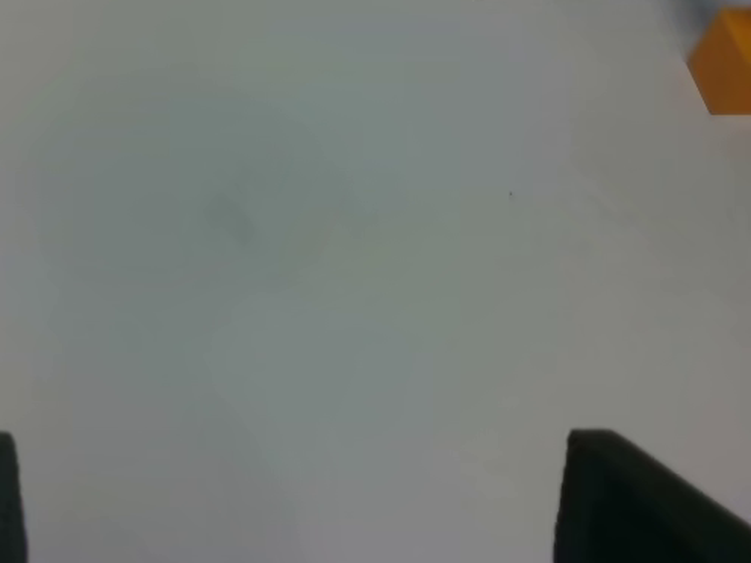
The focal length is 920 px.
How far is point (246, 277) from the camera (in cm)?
39.4
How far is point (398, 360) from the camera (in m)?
0.377
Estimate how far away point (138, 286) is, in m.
0.386
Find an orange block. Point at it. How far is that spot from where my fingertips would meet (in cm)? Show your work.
Where the fingertips would meet: pixel (300, 460), depth: about 12.4 cm
Orange block: pixel (718, 64), depth: about 47.1 cm
Ahead = object depth - fingertip depth = 47.1 - 12.4 = 34.7 cm
Right of the fingertips: about 22.2 cm
Down from the fingertips: about -11.8 cm
Distance = sqrt(ahead^2 + right^2 + down^2) = sqrt(34.7^2 + 22.2^2 + (-11.8)^2) = 42.9 cm
